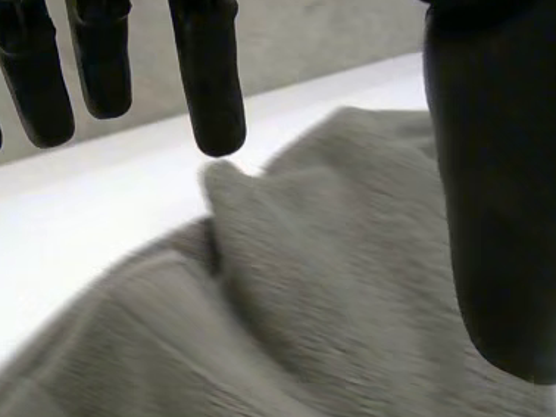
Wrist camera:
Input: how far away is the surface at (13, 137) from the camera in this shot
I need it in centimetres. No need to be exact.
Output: 69 centimetres or so.
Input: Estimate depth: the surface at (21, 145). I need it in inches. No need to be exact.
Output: It's roughly 27 inches from the lens.
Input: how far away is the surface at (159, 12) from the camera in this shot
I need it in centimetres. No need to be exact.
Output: 77 centimetres, roughly.
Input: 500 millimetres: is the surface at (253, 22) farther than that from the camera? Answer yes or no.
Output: yes
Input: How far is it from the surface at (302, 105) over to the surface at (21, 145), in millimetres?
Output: They're about 367 millimetres apart.
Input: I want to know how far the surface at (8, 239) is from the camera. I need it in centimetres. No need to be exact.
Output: About 46 centimetres.
